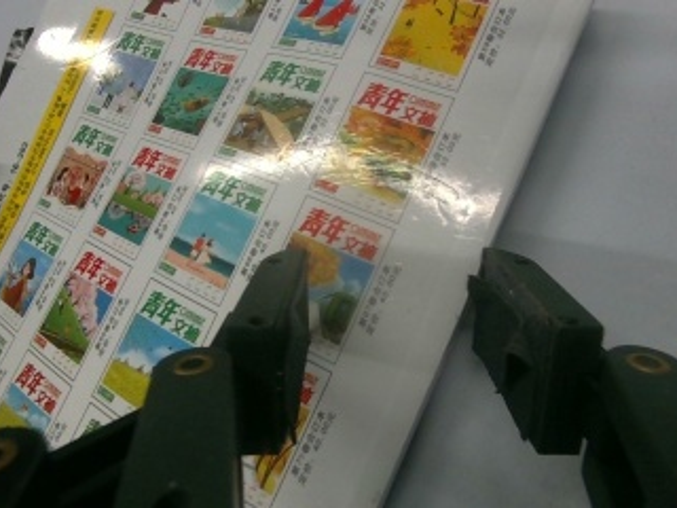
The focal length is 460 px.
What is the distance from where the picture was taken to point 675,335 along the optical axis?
0.09m

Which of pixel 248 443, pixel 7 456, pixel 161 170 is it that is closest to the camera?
pixel 7 456

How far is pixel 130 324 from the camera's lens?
0.14 m

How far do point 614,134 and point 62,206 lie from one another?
0.587 ft

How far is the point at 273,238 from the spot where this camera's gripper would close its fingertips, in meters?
0.03

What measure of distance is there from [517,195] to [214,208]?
8.4cm

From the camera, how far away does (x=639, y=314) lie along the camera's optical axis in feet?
0.32

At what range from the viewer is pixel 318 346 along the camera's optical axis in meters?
0.10

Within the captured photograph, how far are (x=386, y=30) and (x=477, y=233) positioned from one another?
63 millimetres

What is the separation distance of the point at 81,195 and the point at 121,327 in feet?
0.19

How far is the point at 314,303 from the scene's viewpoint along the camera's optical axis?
107mm

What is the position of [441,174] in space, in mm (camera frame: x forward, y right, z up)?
(100, 23, 17)

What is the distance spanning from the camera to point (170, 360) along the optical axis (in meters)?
0.07

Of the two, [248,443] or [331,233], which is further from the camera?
[331,233]

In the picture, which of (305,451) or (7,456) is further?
(305,451)

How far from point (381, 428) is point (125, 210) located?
111mm

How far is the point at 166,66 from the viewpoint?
164mm

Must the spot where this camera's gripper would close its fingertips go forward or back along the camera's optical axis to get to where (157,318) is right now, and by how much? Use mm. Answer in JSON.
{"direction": "forward", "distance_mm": 20}

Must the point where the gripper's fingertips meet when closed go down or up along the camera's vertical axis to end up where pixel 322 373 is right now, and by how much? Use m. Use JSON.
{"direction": "down", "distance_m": 0.019}

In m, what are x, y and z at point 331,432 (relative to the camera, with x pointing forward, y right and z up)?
(0.097, -0.002, -0.038)

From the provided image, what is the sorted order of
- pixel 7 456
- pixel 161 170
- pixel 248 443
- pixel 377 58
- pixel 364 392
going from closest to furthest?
pixel 7 456, pixel 248 443, pixel 364 392, pixel 377 58, pixel 161 170

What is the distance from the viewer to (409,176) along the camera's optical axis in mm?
104

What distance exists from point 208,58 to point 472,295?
0.397 feet

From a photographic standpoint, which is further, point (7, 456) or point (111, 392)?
point (111, 392)

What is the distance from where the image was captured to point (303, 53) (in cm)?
13.4

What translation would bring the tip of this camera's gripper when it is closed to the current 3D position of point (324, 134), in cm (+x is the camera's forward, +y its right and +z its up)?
(0.9, -1.6, 3.8)

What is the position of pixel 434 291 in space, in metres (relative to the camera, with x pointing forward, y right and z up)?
(0.095, 0.020, -0.008)
